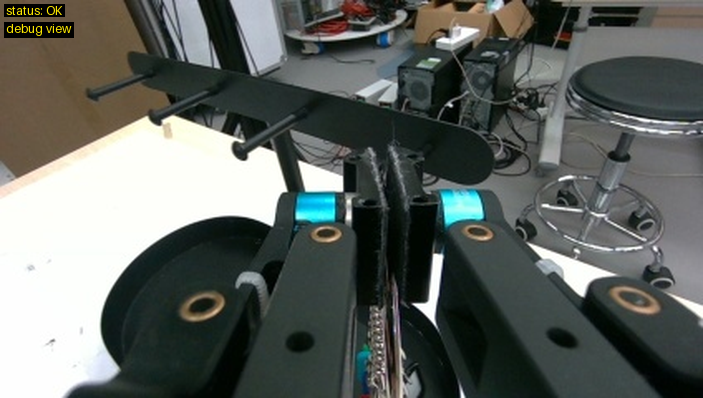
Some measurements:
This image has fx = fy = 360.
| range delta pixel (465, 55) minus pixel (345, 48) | -117.6 centimetres |
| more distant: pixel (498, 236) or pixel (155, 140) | pixel (155, 140) |
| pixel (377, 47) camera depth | 265.0 centimetres |
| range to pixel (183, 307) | 5.9 centimetres |
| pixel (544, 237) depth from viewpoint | 113.5 centimetres |
